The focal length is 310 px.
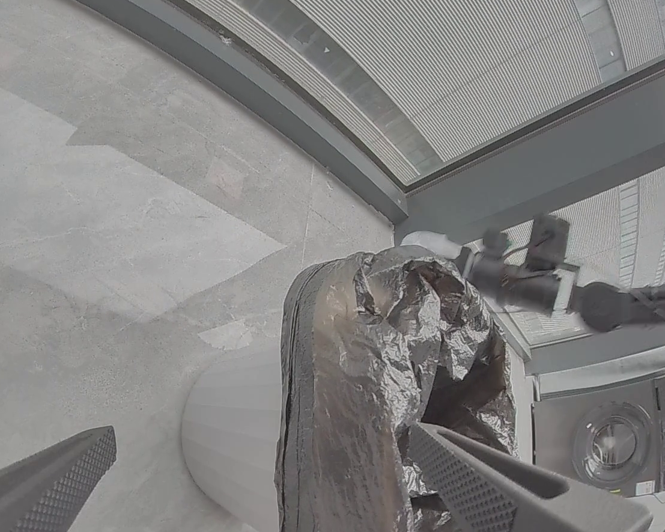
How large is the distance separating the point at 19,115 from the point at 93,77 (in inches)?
4.52

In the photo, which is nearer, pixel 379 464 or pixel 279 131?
pixel 379 464

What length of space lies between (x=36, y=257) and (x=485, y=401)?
0.41 metres

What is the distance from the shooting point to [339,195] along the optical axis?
60.7cm

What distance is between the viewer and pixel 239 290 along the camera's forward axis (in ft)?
1.19

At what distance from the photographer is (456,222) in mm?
624

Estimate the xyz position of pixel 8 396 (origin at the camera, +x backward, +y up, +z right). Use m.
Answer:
(-0.147, -0.104, -0.246)

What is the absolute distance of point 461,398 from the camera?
0.26 meters

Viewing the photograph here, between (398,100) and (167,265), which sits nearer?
(167,265)

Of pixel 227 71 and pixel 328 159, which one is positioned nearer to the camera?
pixel 227 71

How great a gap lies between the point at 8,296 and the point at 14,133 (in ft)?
0.57

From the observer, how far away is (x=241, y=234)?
391 mm

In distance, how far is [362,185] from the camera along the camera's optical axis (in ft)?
2.10

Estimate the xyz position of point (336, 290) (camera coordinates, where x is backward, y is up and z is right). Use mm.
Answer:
(-144, -11, 2)

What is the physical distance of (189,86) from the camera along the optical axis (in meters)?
0.40

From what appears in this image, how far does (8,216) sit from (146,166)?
0.539 ft

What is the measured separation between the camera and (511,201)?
55.5 centimetres

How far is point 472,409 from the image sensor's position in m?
0.25

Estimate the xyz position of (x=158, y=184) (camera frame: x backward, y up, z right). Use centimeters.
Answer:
(-31.6, 9.7, -19.6)

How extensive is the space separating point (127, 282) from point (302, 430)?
0.768 ft

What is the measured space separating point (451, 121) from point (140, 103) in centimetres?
55.1

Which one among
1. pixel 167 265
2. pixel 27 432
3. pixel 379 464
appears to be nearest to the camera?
pixel 379 464

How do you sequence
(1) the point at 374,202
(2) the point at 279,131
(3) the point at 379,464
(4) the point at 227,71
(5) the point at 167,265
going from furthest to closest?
(1) the point at 374,202, (2) the point at 279,131, (4) the point at 227,71, (5) the point at 167,265, (3) the point at 379,464
